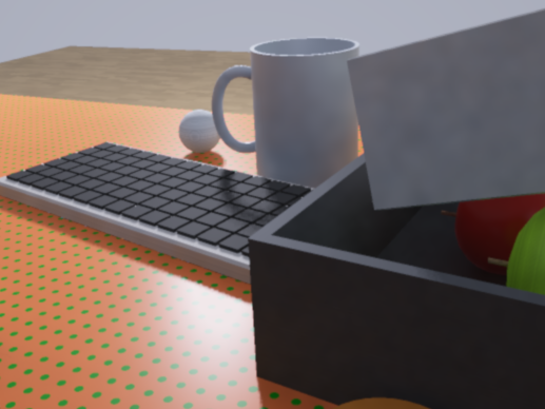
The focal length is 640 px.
point [411, 303] further from lens than point [62, 181]
(Y/N) N
Taking 88 cm as the threshold, is the mug at pixel [296, 109] beyond it from the camera? (Y/N) N
Camera-to-keyboard at pixel [157, 201] range, in centimetres? Roughly is fine. Number only. 48
What's the range from the camera to the ball at pixel [198, 132], in centimetres? Roughly is fine. Number only. 62
How far off is point [79, 168] from whoever took this picture, in centimetres? Roughly is fine. Number only. 56
Who's closer to the camera, point [526, 129] or point [377, 230]? point [526, 129]
